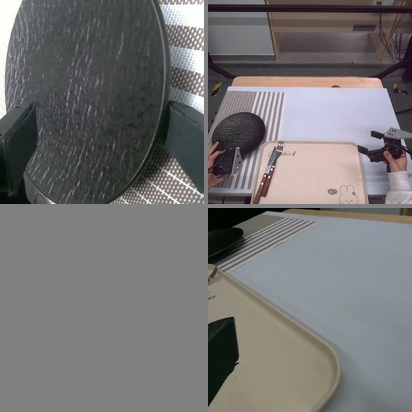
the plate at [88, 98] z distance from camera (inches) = 5.8
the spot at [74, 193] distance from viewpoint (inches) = 5.7
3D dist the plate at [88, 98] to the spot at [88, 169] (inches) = 2.2
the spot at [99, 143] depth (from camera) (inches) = 5.3
